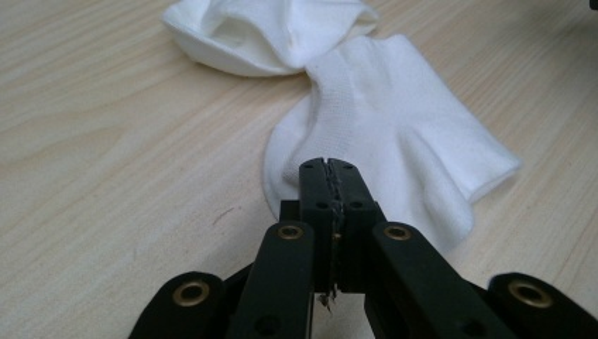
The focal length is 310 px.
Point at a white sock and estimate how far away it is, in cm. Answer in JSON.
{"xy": [381, 117], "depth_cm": 13.0}
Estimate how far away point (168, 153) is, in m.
0.126
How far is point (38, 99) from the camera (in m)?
0.133
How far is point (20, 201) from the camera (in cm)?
11.2
